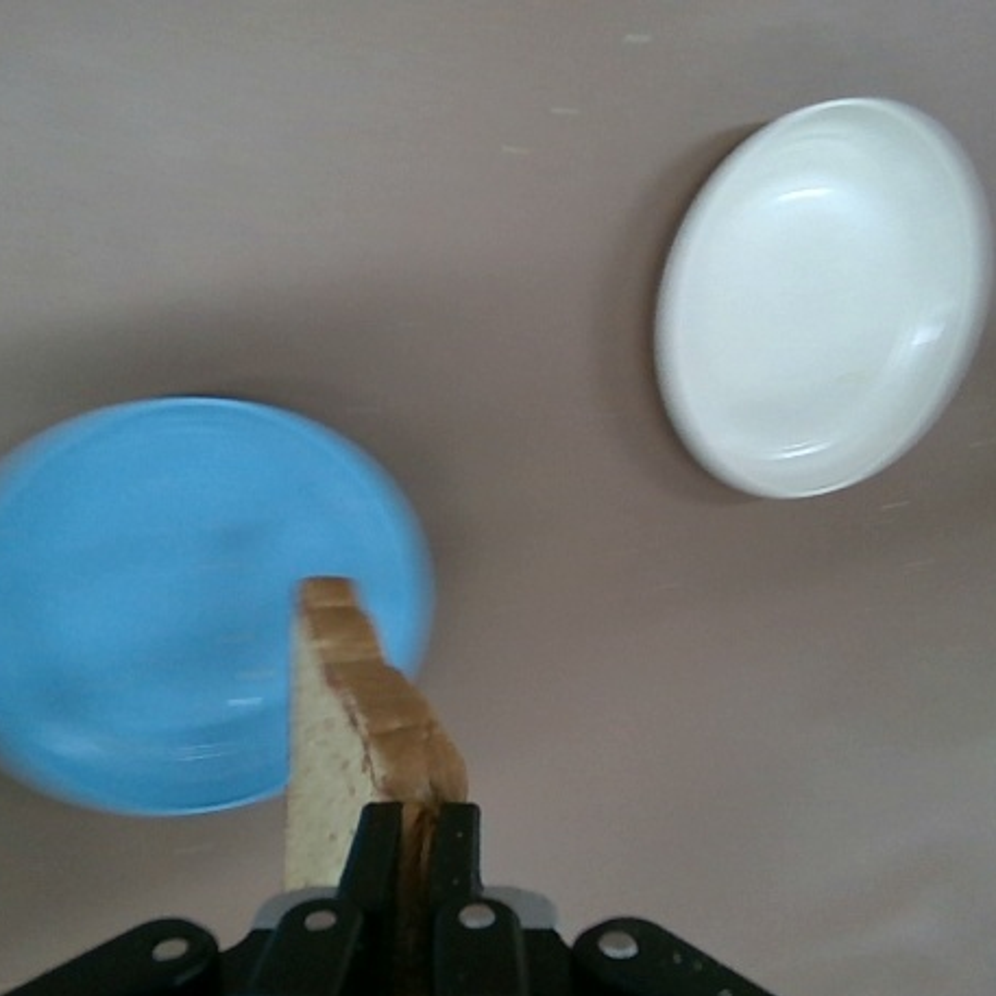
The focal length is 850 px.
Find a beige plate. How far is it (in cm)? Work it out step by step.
Pixel: (822, 295)
Edge pixels: (728, 485), (916, 109)
Span in the image = sqrt((916 - 728)^2 + (485 - 109)^2) = 420 px
Real span: about 21.0 cm
Distance = focal length * real span / span in the image = 850 * 21.0 / 420 = 42.5 cm
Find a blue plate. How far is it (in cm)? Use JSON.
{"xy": [125, 598], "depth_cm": 37.9}
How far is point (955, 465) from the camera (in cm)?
53.8
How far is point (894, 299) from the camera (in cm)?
47.1
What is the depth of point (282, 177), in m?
0.351
